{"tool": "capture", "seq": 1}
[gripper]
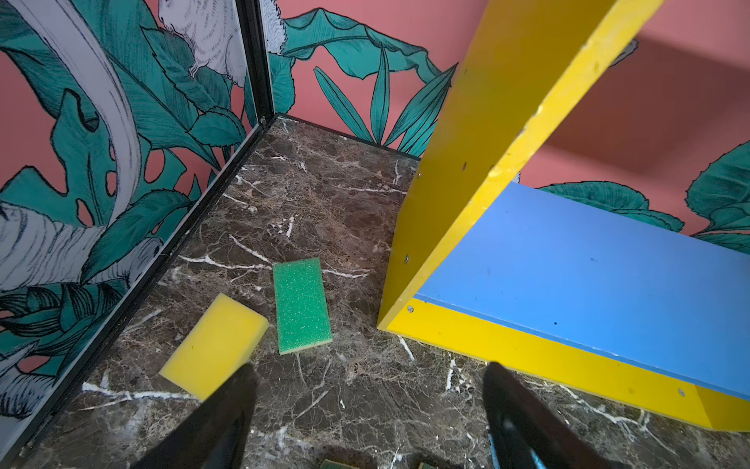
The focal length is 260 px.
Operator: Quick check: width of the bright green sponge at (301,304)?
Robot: Roughly 6.7 centimetres.
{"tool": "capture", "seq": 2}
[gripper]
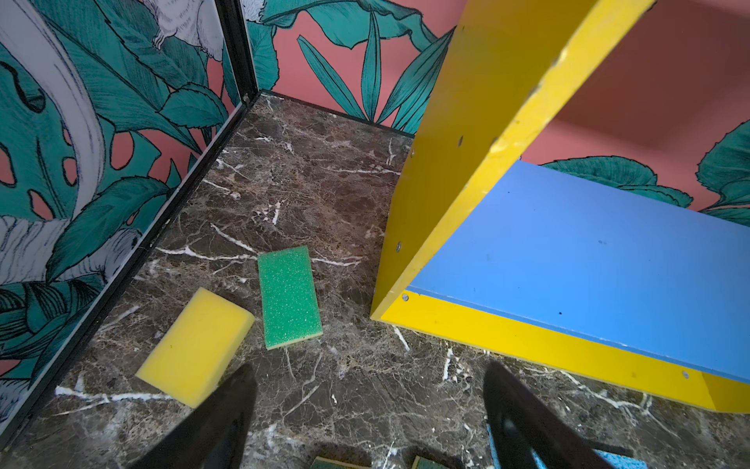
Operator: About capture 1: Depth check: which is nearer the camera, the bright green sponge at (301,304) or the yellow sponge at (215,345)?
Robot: The yellow sponge.
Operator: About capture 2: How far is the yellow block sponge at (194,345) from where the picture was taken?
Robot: Roughly 29.1 centimetres.
